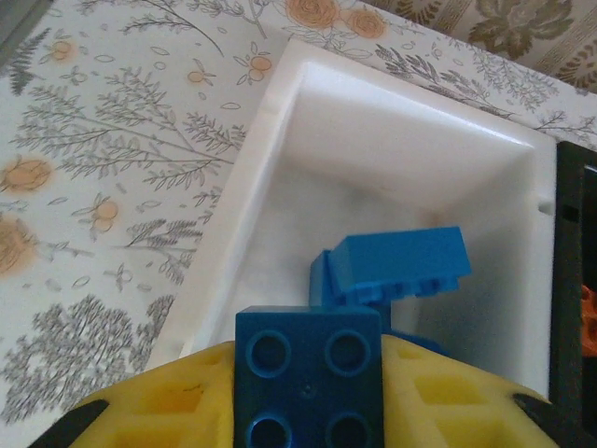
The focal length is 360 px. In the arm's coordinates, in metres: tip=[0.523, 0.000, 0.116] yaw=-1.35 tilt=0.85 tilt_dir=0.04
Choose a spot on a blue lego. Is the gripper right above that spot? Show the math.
Blue lego: at (310, 392)
Going straight down, the gripper lands at: (308, 357)
Offset right in the picture ≈ -0.004 m
Offset up in the picture ≈ -0.007 m
Picture right, in the arm's axes = (cos(yaw), sin(yaw)) = (cos(-1.35), sin(-1.35)) = (0.219, -0.976)
Picture up, in the arm's axes = (-sin(yaw), cos(yaw)) = (0.976, 0.219)
Move = offset right × picture right + offset up × picture up = -0.004 × (0.219, -0.976) + (-0.007) × (0.976, 0.219) = (-0.008, 0.002) m
New position = tip + move = (0.523, 0.000) + (-0.008, 0.002) = (0.515, 0.002) m
Distance to move = √((-0.008)² + 0.002²) = 0.008 m
Lined up (within 0.02 m)? 0.008 < 0.02, so yes
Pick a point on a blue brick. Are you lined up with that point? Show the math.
Blue brick: at (378, 268)
Going straight down, the gripper lands at: (308, 357)
Offset right in the picture ≈ 0.032 m
Offset up in the picture ≈ 0.032 m
Picture right, in the arm's axes = (cos(yaw), sin(yaw)) = (cos(-1.35), sin(-1.35)) = (0.219, -0.976)
Picture up, in the arm's axes = (-sin(yaw), cos(yaw)) = (0.976, 0.219)
Move = offset right × picture right + offset up × picture up = 0.032 × (0.219, -0.976) + 0.032 × (0.976, 0.219) = (0.038, -0.024) m
New position = tip + move = (0.523, 0.000) + (0.038, -0.024) = (0.561, -0.024) m
Distance to move = √(0.038² + (-0.024)²) = 0.045 m
Lined up (within 0.02 m)? 0.045 ≥ 0.02, so no
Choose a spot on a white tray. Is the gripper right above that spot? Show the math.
White tray: at (353, 149)
Going straight down, the gripper lands at: (308, 357)
Offset right in the picture ≈ 0.036 m
Offset up in the picture ≈ 0.101 m
Picture right, in the arm's axes = (cos(yaw), sin(yaw)) = (cos(-1.35), sin(-1.35)) = (0.219, -0.976)
Picture up, in the arm's axes = (-sin(yaw), cos(yaw)) = (0.976, 0.219)
Move = offset right × picture right + offset up × picture up = 0.036 × (0.219, -0.976) + 0.101 × (0.976, 0.219) = (0.106, -0.013) m
New position = tip + move = (0.523, 0.000) + (0.106, -0.013) = (0.629, -0.013) m
Distance to move = √(0.106² + (-0.013)²) = 0.107 m
Lined up (within 0.02 m)? 0.107 ≥ 0.02, so no
